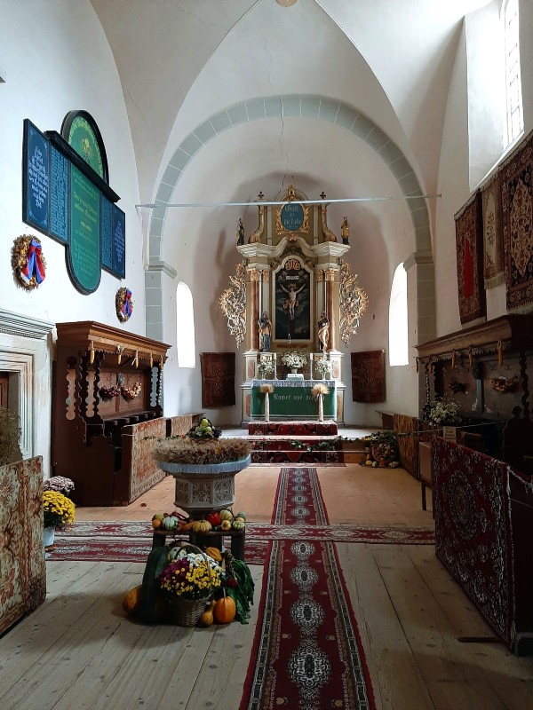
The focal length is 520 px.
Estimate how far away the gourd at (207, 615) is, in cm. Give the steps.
Edge pixels: (211, 601), (209, 627)
True size ≈ 16.3 cm
Size in the image = √((211 − 209)² + (627 − 601)²) = 26 px
Distance = focal length × true size / size in the image = 520 × 16.3 / 26 = 326.0 cm
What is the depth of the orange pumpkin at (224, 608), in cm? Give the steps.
Edge pixels: (225, 596), (224, 624)
True size ≈ 18.1 cm
Size in the image = √((225 − 224)² + (624 − 596)²) = 28 px
Distance = focal length × true size / size in the image = 520 × 18.1 / 28 = 336.1 cm
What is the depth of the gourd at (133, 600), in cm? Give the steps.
Edge pixels: (135, 585), (129, 615)
True size ≈ 20.0 cm
Size in the image = √((135 − 129)² + (615 − 585)²) = 31 px
Distance = focal length × true size / size in the image = 520 × 20.0 / 31 = 335.5 cm
